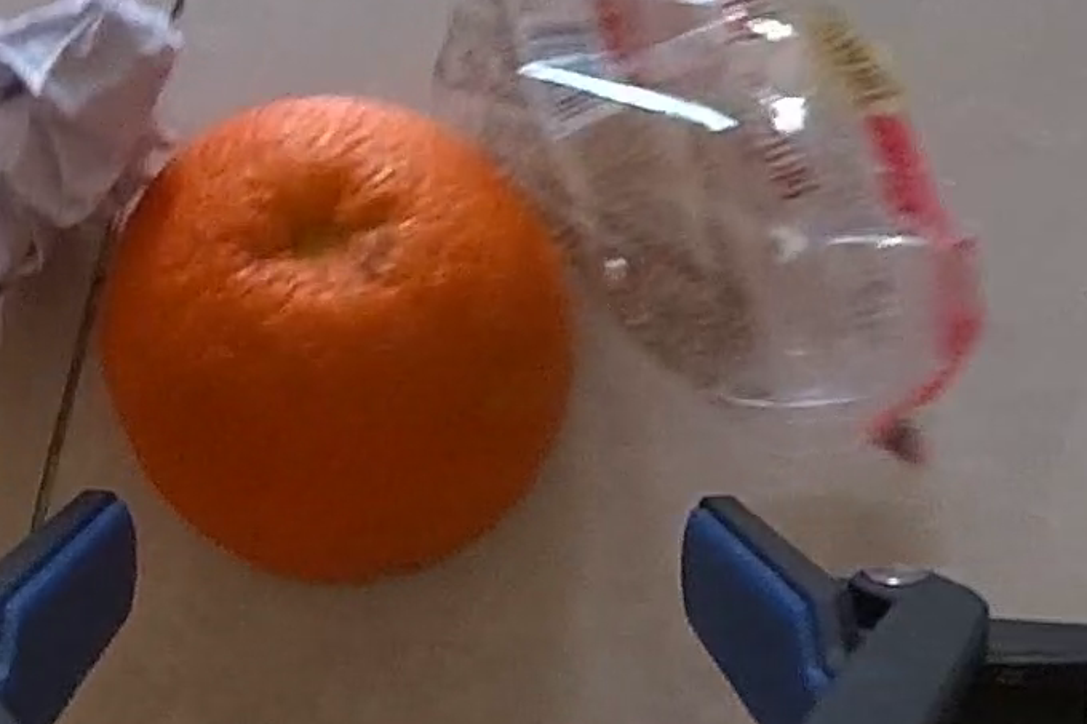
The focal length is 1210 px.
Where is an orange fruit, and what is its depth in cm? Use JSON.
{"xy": [334, 309], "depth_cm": 15.6}
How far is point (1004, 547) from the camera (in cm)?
17.7
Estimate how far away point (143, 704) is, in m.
0.171
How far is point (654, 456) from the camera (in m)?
0.180
